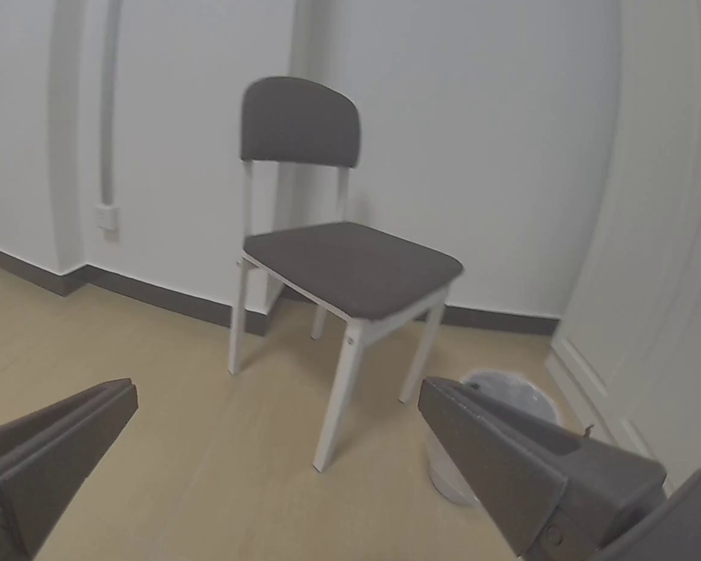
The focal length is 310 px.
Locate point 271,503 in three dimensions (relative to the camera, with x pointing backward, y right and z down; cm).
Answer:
(-56.2, -13.4, 45.8)

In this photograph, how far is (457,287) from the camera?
4.183ft

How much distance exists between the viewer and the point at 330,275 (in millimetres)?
541

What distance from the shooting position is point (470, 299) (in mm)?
1298

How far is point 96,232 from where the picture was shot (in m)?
0.92

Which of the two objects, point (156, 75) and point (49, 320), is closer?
point (156, 75)

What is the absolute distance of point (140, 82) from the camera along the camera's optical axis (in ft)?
2.29

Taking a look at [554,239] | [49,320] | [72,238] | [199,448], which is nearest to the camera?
[199,448]

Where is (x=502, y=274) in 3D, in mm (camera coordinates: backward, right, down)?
(-1247, 612, -11)

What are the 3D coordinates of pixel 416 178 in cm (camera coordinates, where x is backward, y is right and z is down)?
(-109.4, 24.4, -35.4)

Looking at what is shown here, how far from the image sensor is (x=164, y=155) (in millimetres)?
800

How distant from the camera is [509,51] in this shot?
34.90 inches

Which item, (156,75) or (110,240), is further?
(110,240)

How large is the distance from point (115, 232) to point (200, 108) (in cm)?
57.4

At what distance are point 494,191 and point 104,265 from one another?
1.52 m

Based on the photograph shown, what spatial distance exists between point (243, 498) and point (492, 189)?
1184 mm

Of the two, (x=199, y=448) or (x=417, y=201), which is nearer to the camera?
(x=199, y=448)

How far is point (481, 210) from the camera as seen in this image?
1137mm

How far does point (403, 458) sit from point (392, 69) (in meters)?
1.15

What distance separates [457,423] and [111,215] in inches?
46.54

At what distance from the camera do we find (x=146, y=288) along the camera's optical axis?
39.18 inches

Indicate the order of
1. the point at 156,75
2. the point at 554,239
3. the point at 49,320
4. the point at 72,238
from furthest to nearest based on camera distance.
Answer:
the point at 554,239 > the point at 72,238 > the point at 49,320 > the point at 156,75

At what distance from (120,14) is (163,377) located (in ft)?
3.81
